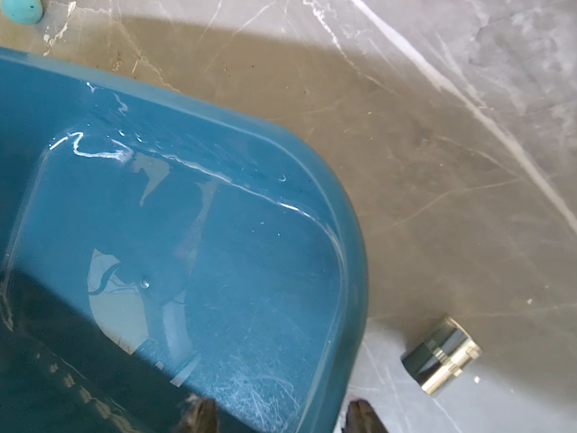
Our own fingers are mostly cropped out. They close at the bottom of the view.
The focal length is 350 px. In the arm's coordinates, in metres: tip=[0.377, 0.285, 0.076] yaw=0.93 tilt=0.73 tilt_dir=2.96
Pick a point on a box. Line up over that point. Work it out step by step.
Box: at (112, 231)
Spot straight below the gripper: (326, 368)
Error right in the image ~ -0.125 m
Error up in the image ~ 0.063 m
Image right, in the arm's axes = (cos(yaw), sin(yaw)) = (cos(0.93), sin(0.93)) = (0.598, 0.802)
Image up, in the arm's axes = (-sin(yaw), cos(yaw)) = (-0.802, 0.598)
Move = error right * image right + error up * image up = -0.125 * (0.598, 0.802) + 0.063 * (-0.802, 0.598) = (-0.125, -0.063) m
New position = tip + move = (0.377, 0.285) + (-0.125, -0.063) = (0.252, 0.222) m
Distance to move = sqrt((-0.125)**2 + (-0.063)**2) = 0.140 m
Lined up before moving (within 0.02 m)? 0.140 >= 0.02, so no
